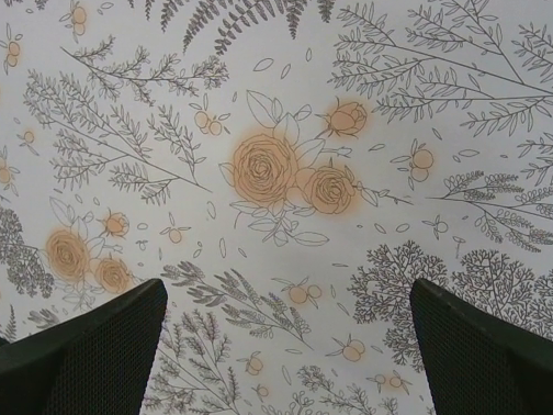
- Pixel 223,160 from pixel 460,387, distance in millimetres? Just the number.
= 190
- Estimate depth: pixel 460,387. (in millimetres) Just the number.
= 102
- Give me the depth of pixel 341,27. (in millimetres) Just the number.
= 223
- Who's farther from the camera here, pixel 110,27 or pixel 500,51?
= pixel 110,27
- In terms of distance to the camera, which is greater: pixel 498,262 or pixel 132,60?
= pixel 132,60
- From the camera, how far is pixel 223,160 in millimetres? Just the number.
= 261
